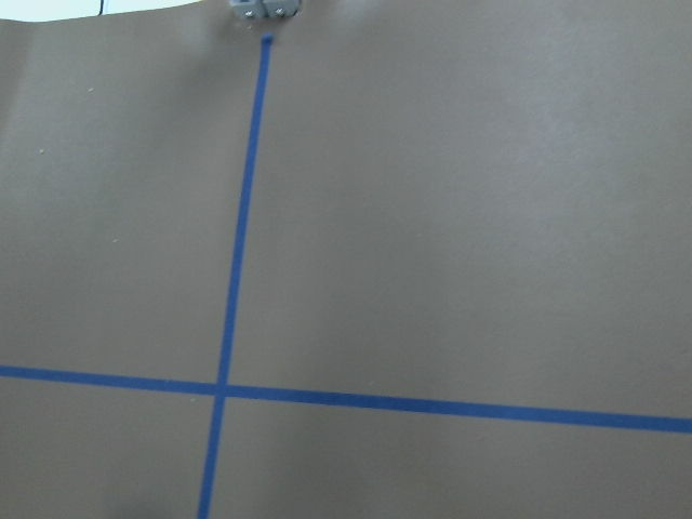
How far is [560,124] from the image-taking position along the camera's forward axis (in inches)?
16.88

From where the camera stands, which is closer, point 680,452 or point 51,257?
point 680,452

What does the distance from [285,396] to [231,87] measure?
1.023 feet

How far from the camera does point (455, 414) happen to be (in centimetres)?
38.6

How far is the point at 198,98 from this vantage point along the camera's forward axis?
0.514 metres

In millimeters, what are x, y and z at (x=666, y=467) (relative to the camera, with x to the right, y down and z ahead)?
(225, 148, 349)

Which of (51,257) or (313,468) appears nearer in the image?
(313,468)

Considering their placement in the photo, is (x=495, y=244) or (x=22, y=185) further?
(x=22, y=185)

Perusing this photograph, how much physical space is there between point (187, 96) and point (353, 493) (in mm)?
411

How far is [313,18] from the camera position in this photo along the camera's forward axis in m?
0.511

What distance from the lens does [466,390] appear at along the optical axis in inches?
15.29

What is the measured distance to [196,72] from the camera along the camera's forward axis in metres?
0.524

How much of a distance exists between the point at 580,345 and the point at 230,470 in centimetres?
29.5

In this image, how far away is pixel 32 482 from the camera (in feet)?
1.443

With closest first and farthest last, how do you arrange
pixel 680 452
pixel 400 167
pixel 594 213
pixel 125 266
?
pixel 680 452 → pixel 594 213 → pixel 400 167 → pixel 125 266

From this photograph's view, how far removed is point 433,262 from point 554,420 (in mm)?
151

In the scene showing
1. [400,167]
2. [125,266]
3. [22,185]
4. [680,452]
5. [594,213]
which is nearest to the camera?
[680,452]

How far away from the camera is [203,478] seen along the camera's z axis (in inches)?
16.18

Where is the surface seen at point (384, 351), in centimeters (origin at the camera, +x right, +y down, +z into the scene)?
(3.1, 7.7, 40.9)

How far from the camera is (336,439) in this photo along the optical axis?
1.307 ft

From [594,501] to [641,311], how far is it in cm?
14.3

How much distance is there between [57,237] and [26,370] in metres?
0.132

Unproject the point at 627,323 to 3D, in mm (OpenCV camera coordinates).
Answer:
(213, 50, 378)
